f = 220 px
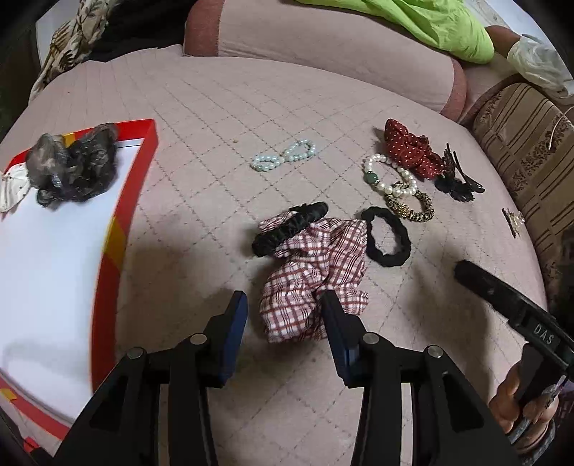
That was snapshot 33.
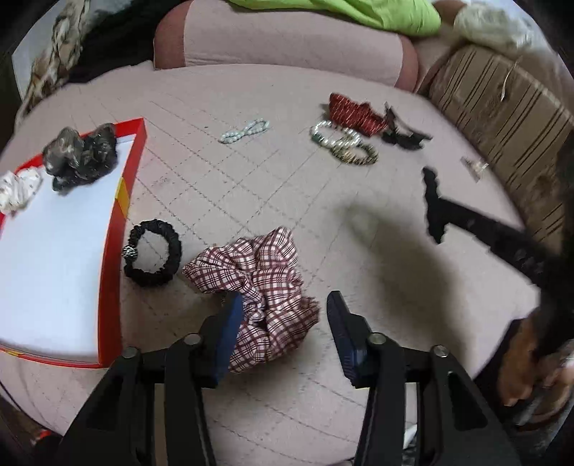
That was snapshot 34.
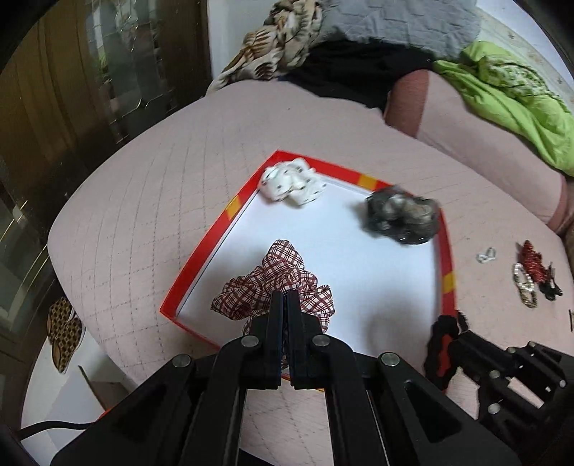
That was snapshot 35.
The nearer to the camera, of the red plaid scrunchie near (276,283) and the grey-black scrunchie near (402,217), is the red plaid scrunchie.
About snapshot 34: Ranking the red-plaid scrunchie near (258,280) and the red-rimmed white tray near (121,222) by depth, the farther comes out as the red-rimmed white tray.
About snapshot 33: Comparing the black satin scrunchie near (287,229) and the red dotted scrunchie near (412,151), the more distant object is the red dotted scrunchie.
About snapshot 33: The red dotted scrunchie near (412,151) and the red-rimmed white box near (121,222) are thirty centimetres apart.
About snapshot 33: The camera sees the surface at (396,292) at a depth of sixteen centimetres.
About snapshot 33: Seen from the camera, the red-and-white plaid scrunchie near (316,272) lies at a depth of thirteen centimetres.
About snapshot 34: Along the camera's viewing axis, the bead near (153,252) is sixteen centimetres out.
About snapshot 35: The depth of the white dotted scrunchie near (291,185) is twenty-four centimetres.
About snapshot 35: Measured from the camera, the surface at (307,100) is fifty-one centimetres away.
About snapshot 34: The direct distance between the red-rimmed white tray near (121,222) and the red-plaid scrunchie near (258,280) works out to thirteen centimetres.
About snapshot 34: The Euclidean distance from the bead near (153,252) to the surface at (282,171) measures fifteen centimetres.
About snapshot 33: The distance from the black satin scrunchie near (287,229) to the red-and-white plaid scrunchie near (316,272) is three centimetres.
